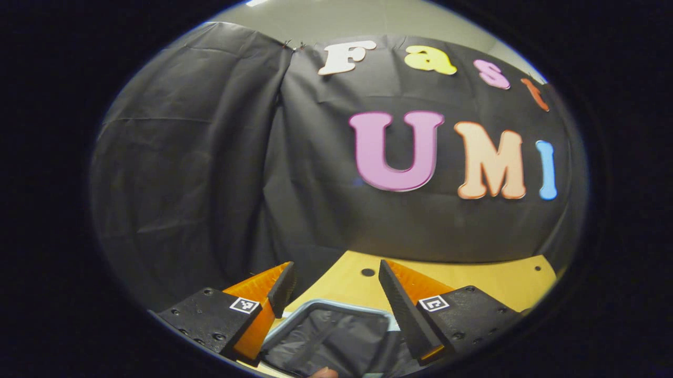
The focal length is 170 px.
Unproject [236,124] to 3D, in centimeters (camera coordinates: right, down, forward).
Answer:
(-40.3, -30.8, 53.7)

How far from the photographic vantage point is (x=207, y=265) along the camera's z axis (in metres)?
0.467

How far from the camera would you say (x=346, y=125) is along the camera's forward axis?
581mm

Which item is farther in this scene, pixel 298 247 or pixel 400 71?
pixel 298 247

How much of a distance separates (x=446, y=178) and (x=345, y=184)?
1.203 feet

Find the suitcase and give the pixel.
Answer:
(327, 336)

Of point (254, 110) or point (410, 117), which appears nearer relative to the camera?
point (410, 117)

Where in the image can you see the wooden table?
(473, 281)

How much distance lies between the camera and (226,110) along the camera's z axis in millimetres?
479

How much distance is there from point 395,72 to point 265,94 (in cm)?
57.6

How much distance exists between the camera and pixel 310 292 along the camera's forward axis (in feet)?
1.439

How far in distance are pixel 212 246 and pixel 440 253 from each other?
0.902 meters

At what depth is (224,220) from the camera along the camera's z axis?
1.821ft

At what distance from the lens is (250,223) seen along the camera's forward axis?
2.171 ft

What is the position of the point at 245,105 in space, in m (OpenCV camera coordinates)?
(-0.385, -0.414, 0.549)

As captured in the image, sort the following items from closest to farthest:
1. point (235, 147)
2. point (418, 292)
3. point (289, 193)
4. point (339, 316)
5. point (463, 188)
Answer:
point (418, 292), point (339, 316), point (463, 188), point (235, 147), point (289, 193)

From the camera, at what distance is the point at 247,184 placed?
25.04 inches

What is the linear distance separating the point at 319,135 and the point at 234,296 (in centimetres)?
65.0

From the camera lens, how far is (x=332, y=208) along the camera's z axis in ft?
2.225
